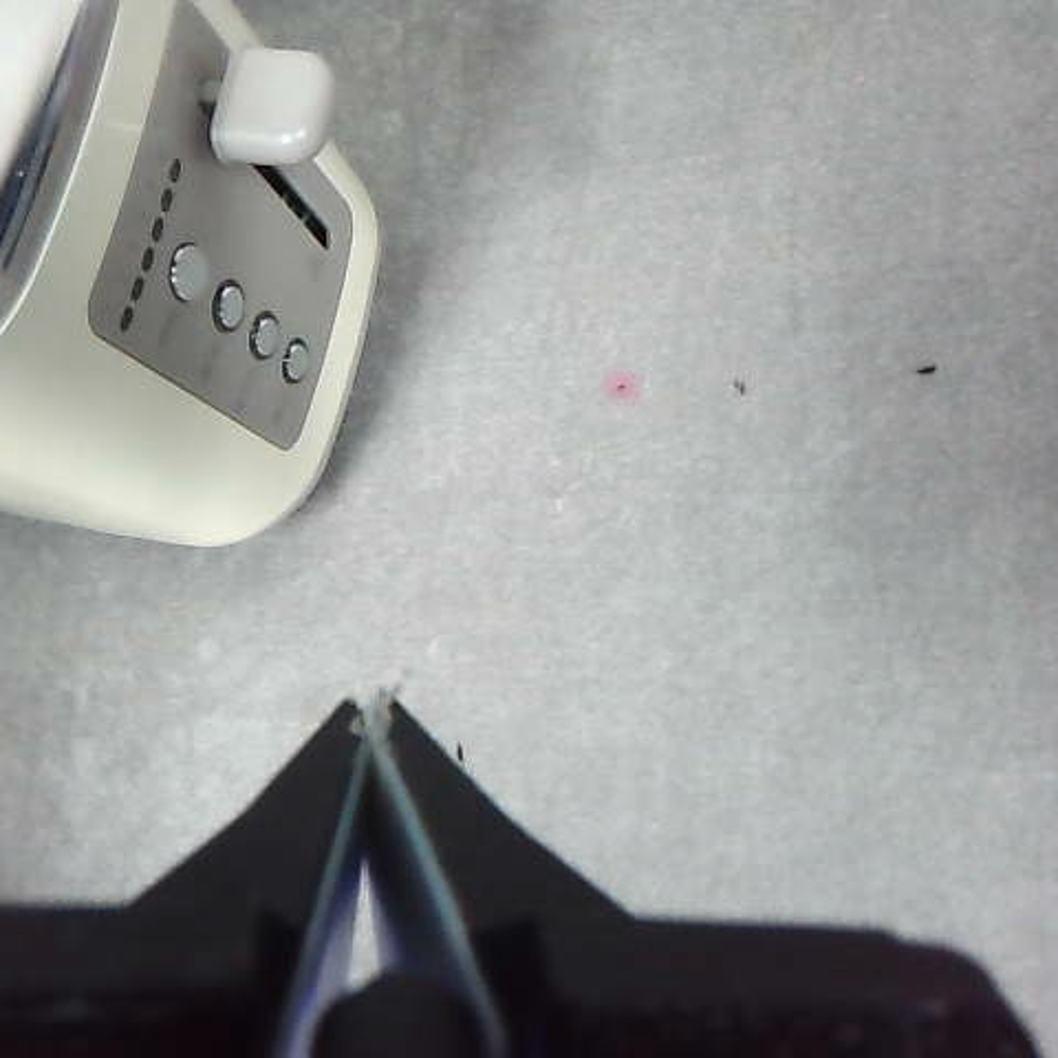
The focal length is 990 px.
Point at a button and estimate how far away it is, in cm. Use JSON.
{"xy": [188, 274], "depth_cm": 25.1}
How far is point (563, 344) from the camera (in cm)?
34.5
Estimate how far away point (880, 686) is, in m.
0.293
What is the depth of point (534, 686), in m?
0.327
